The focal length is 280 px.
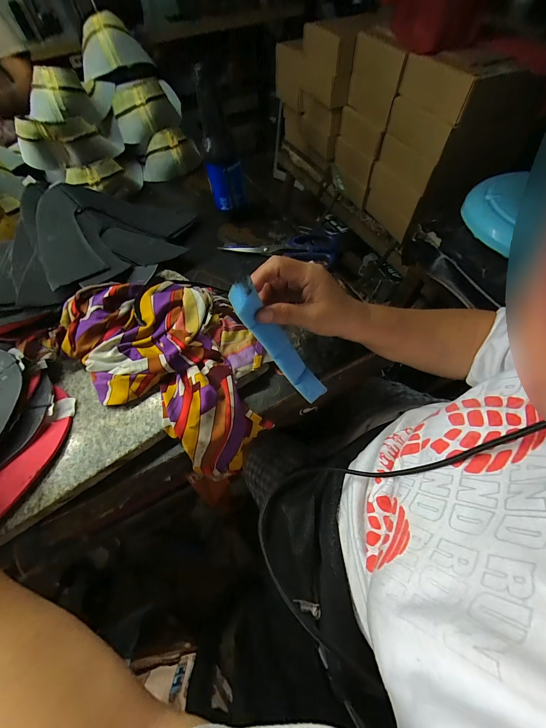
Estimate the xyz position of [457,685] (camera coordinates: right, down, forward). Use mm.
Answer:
(91, 159, 137)

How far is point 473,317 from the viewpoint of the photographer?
0.33m

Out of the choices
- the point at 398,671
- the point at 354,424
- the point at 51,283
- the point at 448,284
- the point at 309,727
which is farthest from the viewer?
the point at 448,284

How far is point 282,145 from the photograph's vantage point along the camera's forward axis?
1208 mm

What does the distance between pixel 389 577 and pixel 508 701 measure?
8.7cm

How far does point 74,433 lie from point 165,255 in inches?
11.03

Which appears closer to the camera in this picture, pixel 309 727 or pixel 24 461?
pixel 309 727

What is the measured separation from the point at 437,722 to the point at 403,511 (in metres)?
0.12

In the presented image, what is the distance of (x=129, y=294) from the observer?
36.1 centimetres

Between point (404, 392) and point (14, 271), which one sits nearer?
point (14, 271)

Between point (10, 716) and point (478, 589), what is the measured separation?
26.3cm

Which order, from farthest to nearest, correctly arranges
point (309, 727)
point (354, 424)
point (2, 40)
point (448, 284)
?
point (2, 40) > point (448, 284) > point (354, 424) > point (309, 727)

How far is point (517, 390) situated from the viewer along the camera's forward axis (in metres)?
0.22

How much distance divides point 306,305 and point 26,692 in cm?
31.3

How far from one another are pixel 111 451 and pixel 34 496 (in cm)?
7.6

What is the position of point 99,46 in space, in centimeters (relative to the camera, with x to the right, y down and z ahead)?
(-35.3, -64.4, 56.3)

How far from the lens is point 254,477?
1.640 feet

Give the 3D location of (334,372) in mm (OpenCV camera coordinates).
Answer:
(75, 10, 340)

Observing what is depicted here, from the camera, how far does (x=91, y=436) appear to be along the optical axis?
296mm

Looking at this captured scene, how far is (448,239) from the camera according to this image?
0.57 m

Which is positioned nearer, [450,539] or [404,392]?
[450,539]

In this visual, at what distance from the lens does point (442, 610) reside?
161 mm

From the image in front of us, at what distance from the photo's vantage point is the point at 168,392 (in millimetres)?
310
